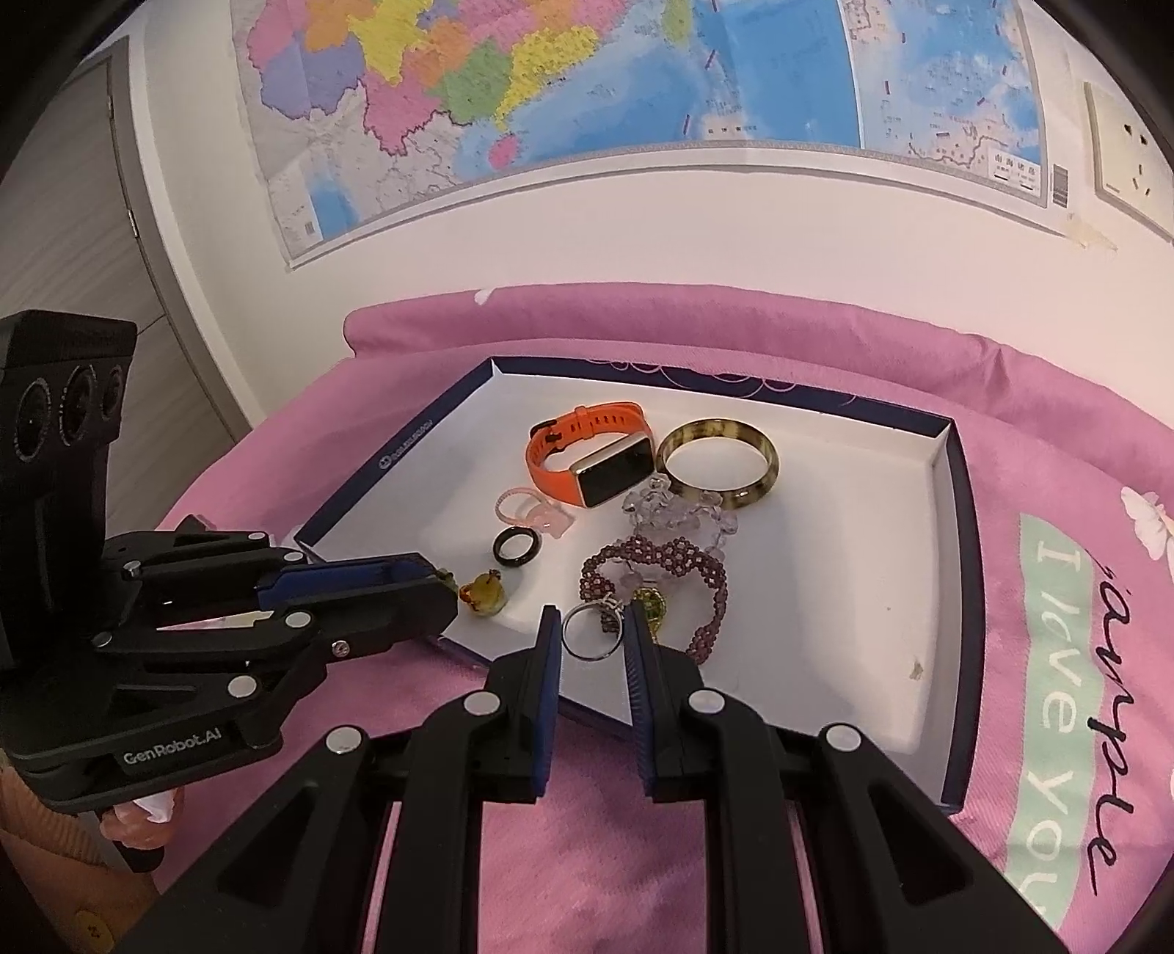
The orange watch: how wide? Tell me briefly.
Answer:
Roughly 6.2 centimetres.
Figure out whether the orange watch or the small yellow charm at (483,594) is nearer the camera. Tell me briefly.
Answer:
That would be the small yellow charm.
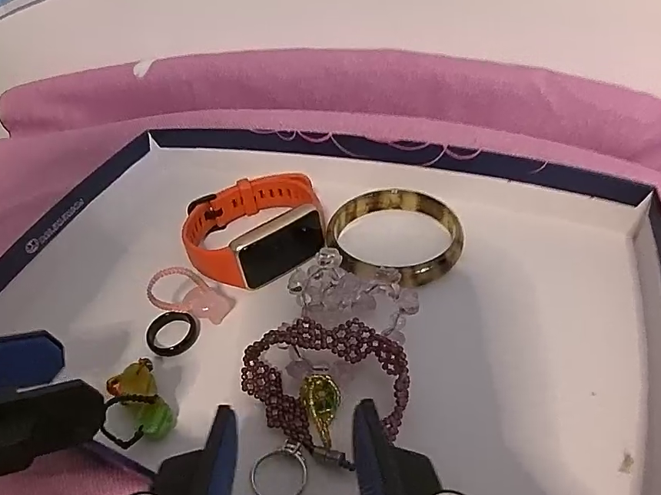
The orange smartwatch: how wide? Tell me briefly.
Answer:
Roughly 6.1 centimetres.
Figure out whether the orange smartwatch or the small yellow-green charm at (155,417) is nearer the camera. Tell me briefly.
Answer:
That would be the small yellow-green charm.
